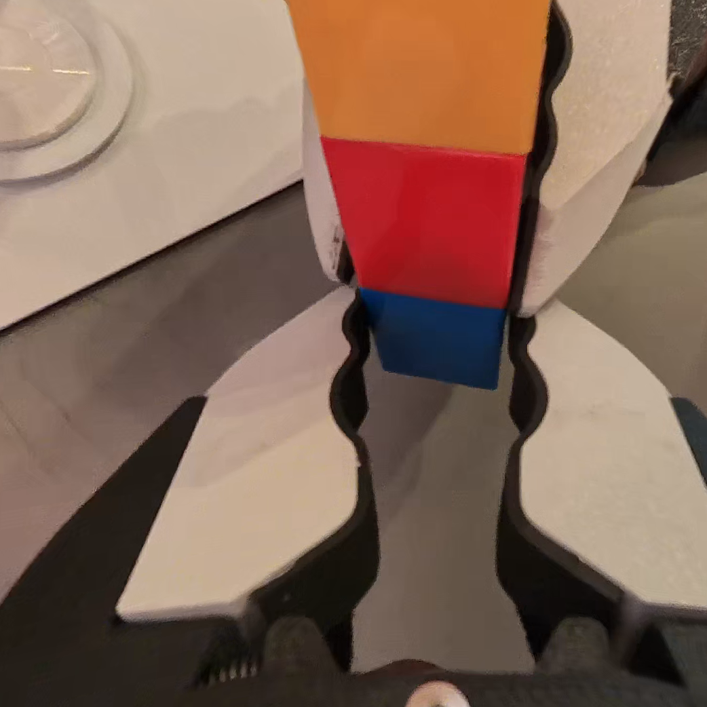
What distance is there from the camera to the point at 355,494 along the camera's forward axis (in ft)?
0.251

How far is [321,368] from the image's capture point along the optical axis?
0.331 feet

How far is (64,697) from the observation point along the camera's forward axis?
61 mm

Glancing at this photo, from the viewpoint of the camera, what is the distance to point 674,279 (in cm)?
23.6

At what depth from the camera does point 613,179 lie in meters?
0.102

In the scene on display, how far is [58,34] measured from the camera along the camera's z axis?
0.744 ft

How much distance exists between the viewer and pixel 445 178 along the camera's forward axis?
0.277 ft

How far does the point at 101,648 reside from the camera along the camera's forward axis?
0.210ft

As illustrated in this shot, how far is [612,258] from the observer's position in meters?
0.236
